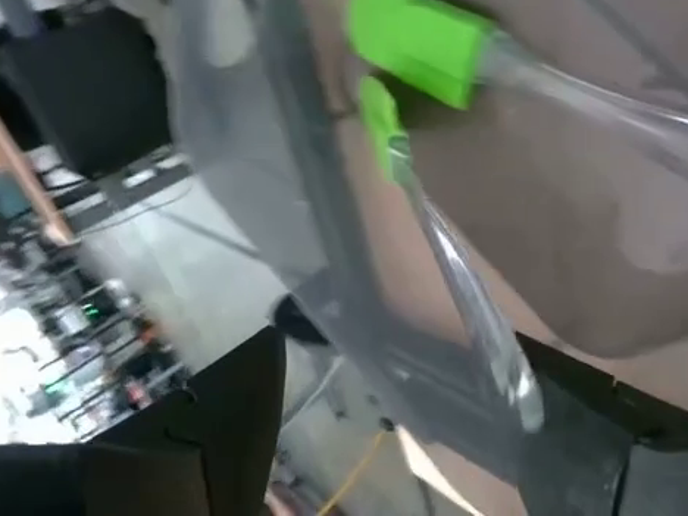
Q: The green mini spatula at pixel <413, 49> sits on which side of the fingers, left or right?
A: Right
Q: The green mini spatula at pixel <413, 49>: still ahead of the fingertips after they advance 4 cm in the direction they face? Reply YES or NO.
A: YES
